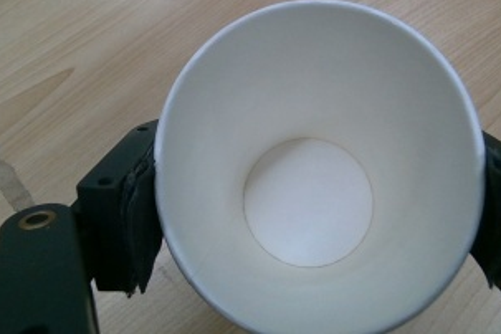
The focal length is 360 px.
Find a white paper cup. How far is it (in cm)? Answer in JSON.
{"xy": [321, 161], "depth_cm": 14.9}
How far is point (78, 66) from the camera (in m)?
0.182
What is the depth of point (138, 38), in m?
0.188
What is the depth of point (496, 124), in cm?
17.1
